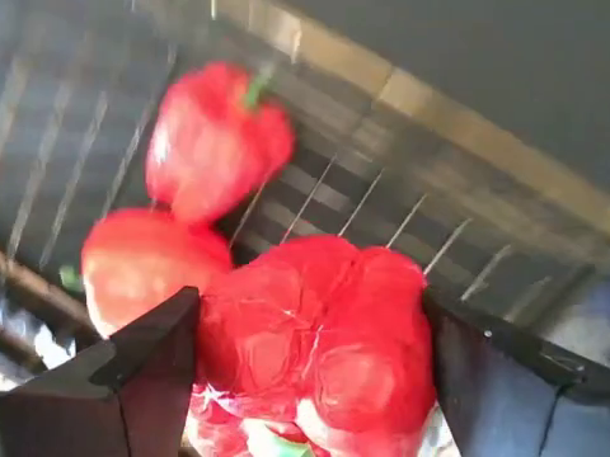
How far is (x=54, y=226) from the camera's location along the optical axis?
0.273 meters

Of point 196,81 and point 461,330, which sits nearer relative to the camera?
point 461,330

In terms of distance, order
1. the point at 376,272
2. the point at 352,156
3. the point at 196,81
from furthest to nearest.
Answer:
1. the point at 352,156
2. the point at 196,81
3. the point at 376,272

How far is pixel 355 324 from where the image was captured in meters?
0.091

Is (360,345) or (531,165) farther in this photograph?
(531,165)

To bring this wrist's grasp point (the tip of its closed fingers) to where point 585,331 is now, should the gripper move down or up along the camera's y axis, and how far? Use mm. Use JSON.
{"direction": "down", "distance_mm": 48}

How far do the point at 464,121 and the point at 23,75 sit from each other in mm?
277

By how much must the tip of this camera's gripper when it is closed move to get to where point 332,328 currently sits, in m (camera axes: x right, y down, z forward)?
(0.004, 0.002, -0.018)

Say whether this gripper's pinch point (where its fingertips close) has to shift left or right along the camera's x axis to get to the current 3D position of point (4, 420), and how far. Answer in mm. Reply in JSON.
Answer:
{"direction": "left", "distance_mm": 30}

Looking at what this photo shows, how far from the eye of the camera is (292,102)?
249 mm

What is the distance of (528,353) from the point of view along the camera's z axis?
0.233ft

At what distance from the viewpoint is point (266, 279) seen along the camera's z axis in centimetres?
9.8

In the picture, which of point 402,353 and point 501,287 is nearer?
point 402,353

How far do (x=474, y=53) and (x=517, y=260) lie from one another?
0.424 feet

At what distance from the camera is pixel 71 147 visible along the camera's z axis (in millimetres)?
259

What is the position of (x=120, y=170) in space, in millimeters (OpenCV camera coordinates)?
(-122, -38, 261)

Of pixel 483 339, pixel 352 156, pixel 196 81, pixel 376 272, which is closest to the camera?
pixel 483 339

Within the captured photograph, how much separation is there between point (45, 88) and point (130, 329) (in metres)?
0.245

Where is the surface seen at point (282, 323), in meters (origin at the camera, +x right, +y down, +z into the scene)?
(-0.005, 0.021, 0.091)

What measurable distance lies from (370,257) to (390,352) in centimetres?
2.8

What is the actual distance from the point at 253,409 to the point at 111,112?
0.228m

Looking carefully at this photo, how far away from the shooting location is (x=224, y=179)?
8.60 inches

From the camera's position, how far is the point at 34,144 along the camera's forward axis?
259 mm

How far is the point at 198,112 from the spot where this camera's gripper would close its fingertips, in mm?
140

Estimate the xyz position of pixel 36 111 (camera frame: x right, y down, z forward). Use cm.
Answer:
(-17.5, -7.7, 25.4)

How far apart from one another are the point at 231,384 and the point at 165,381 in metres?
0.017

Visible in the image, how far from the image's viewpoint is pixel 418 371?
8.8 cm
